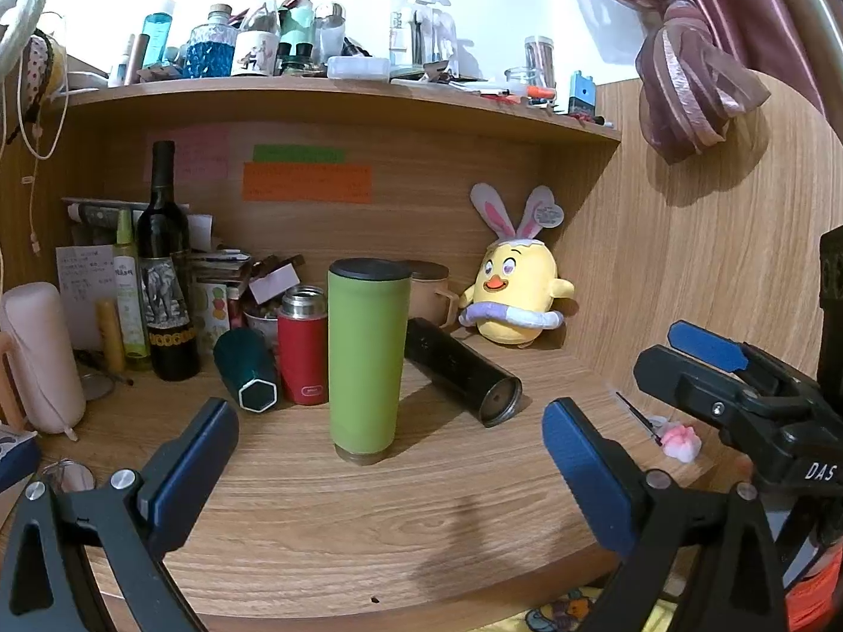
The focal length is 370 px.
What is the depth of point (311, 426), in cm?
36.6
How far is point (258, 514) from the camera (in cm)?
24.1
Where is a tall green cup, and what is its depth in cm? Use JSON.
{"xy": [369, 292], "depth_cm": 26.1}
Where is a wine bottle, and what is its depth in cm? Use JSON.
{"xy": [163, 224], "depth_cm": 35.7}
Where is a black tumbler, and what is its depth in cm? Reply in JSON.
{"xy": [486, 389], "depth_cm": 36.2}
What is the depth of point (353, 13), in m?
0.49
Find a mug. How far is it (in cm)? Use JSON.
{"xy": [432, 302], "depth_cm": 56.5}
